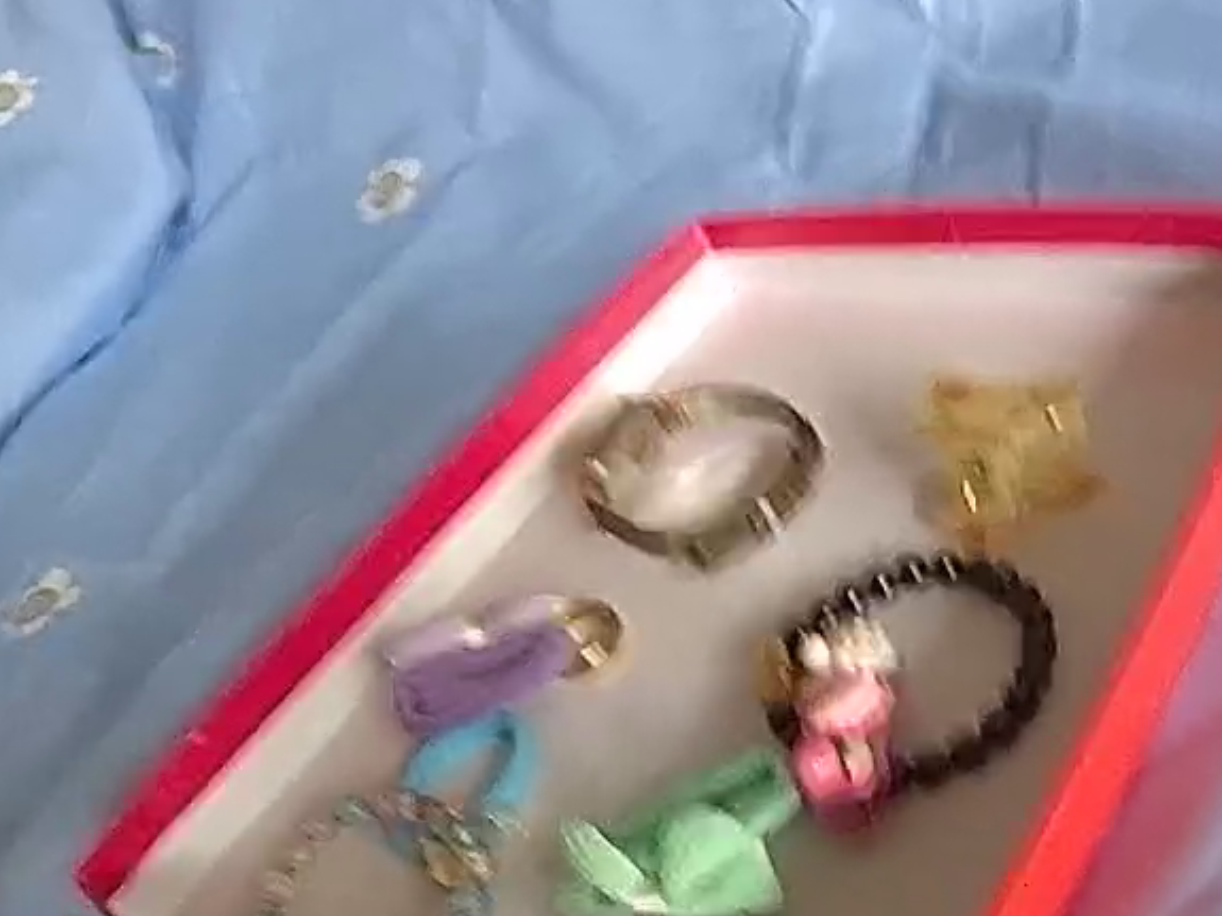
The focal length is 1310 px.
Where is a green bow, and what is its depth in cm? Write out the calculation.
Location: (689, 859)
Edge pixels: (559, 844), (769, 836)
Span in the image = √((769 − 559)² + (844 − 836)²) = 210 px
Actual span ≈ 4.0 cm
Depth = focal length × actual span / span in the image = 1310 × 4.0 / 210 = 25.0 cm
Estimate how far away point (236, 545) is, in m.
0.48
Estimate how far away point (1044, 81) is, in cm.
44.7
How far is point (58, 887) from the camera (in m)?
0.33
